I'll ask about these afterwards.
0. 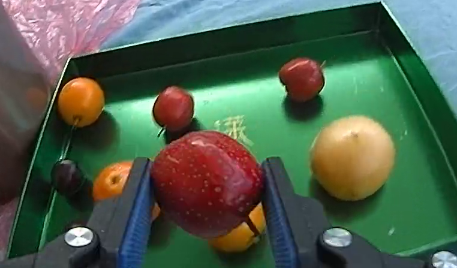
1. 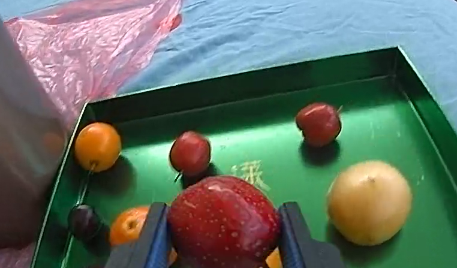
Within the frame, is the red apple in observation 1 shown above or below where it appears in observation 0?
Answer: below
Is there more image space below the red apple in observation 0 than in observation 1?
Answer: yes
